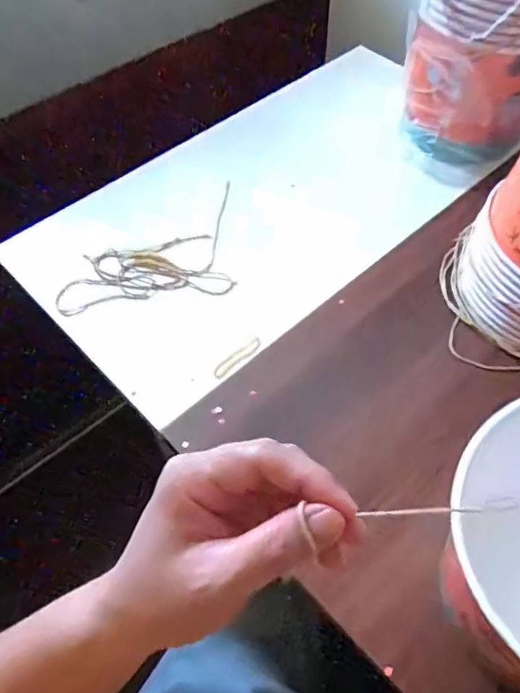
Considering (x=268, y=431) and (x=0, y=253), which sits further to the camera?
(x=0, y=253)

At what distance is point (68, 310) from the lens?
19.71 inches

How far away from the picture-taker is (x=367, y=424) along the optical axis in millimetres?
428

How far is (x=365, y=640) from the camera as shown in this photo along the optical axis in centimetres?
34.1

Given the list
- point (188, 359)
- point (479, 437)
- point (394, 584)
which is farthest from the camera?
point (188, 359)

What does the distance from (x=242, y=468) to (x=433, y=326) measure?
0.330m

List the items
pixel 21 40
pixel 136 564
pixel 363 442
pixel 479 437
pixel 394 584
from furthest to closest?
pixel 21 40 > pixel 363 442 > pixel 394 584 > pixel 479 437 > pixel 136 564

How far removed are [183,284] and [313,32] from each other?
0.589 meters

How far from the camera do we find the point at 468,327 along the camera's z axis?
1.576 ft

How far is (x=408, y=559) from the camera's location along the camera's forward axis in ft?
1.209

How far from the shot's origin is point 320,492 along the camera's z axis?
202 mm

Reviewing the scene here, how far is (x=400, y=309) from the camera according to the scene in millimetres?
497

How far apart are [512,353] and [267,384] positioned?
219 mm

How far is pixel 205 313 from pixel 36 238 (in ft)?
0.680

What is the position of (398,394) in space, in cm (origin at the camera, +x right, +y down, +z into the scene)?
(11.9, 4.2, 44.4)

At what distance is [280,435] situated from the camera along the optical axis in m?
0.424

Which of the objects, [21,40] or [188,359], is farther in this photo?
[21,40]

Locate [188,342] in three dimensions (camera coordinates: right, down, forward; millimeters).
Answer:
(-65, -3, 474)

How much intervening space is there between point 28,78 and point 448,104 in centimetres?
47.4

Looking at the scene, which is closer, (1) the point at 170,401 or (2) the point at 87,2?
(1) the point at 170,401

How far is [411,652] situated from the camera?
1.091 ft

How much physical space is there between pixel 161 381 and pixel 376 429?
0.188 m

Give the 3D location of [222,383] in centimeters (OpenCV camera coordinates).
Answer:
(-3.3, 3.3, 45.2)
